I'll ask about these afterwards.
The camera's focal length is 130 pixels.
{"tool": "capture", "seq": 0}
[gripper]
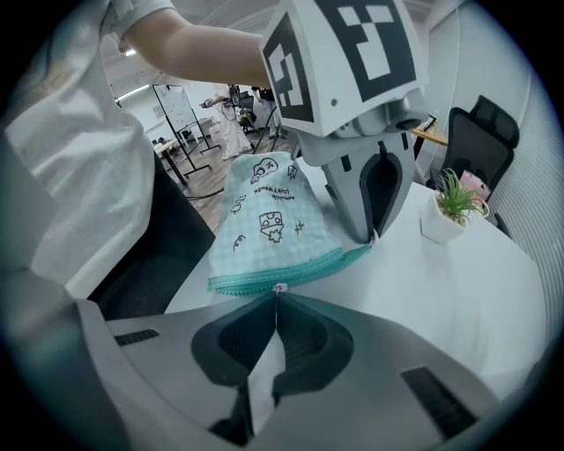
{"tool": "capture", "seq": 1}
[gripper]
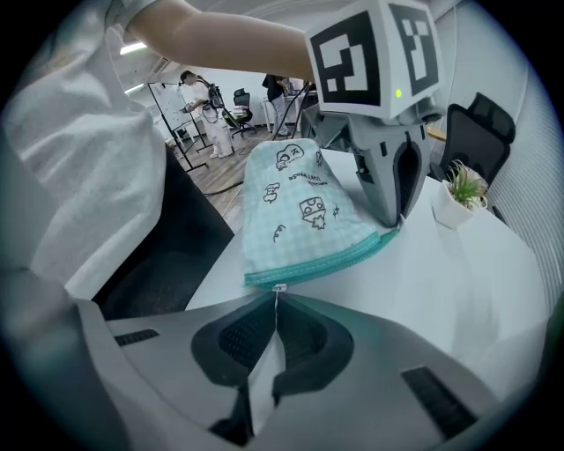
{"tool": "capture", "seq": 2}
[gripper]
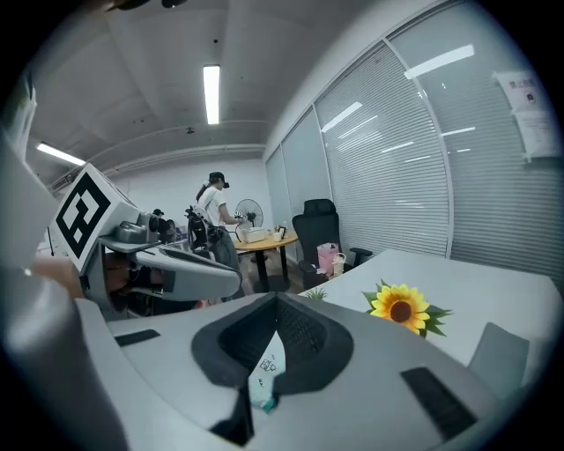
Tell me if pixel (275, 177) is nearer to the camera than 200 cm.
No
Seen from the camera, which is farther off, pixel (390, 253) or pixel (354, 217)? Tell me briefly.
Pixel (354, 217), by depth.
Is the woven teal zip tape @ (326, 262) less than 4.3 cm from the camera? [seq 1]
No
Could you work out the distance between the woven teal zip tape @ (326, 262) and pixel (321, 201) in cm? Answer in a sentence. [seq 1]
It's about 5.4 cm.
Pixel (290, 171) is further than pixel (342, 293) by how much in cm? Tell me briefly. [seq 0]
About 3.7 cm.
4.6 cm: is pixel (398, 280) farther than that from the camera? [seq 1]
Yes
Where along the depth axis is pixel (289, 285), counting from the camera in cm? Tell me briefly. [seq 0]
Estimated at 11.4 cm.
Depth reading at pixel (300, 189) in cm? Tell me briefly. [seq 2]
Maybe 196.8 cm.
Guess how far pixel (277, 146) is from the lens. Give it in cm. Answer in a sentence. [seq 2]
It's 233.8 cm away.
